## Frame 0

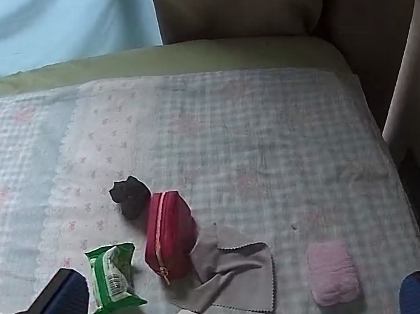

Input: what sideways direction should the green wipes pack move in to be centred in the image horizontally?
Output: right
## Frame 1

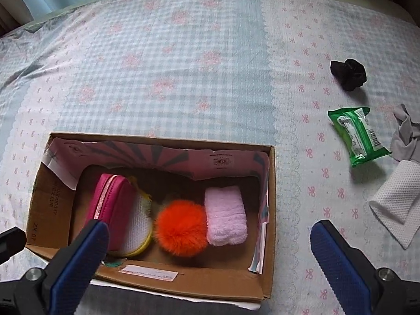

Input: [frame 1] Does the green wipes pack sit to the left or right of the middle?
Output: right
